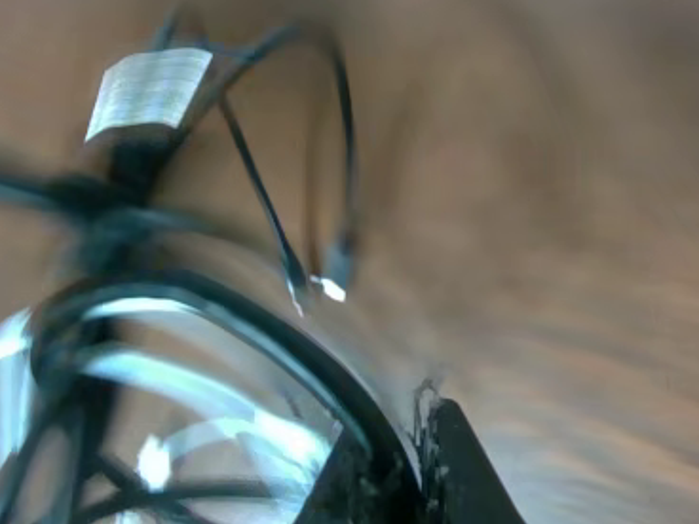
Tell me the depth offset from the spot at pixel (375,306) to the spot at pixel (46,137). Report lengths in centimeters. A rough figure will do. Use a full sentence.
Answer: The range offset of the spot at pixel (46,137) beyond the spot at pixel (375,306) is 10 cm.
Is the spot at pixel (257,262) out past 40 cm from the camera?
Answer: nope
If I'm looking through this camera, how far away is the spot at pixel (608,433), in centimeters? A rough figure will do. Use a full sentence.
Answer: From the lens, the spot at pixel (608,433) is about 26 cm away.
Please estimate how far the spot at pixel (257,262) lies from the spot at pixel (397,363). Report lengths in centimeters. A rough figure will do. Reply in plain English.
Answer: Straight-line distance, the spot at pixel (257,262) to the spot at pixel (397,363): 9 cm.
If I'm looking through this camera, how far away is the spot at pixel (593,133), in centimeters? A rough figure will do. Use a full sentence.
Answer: The camera sees the spot at pixel (593,133) at a depth of 28 cm.
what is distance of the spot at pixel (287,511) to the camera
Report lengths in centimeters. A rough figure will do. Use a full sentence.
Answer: Relative to the camera, the spot at pixel (287,511) sits at a depth of 31 cm.
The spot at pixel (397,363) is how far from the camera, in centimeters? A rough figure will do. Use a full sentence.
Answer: The camera sees the spot at pixel (397,363) at a depth of 30 cm.
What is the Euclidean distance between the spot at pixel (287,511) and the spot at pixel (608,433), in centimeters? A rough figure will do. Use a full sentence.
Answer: distance from the spot at pixel (287,511) to the spot at pixel (608,433) is roughly 16 cm
